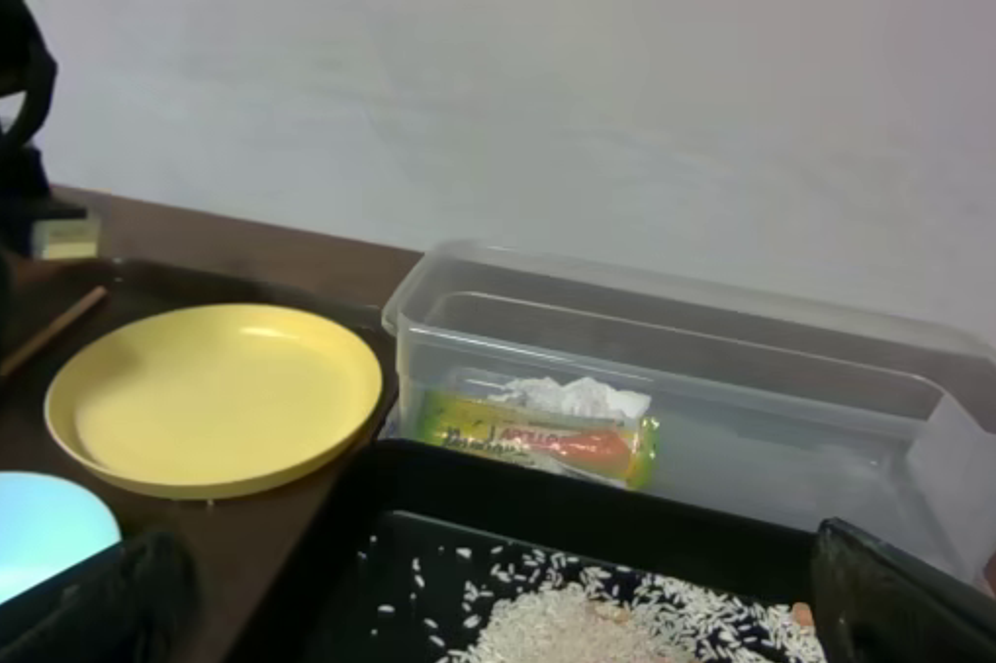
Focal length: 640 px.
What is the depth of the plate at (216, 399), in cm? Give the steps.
Actual size ≈ 18.1 cm
Opposite edges: (45, 401), (376, 401)
Size in pixels = 376 - 45 = 331 px
Depth = focal length * actual size / size in pixels = 640 * 18.1 / 331 = 35.0 cm
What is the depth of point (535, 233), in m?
0.602
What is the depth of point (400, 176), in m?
0.606
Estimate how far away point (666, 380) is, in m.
0.296
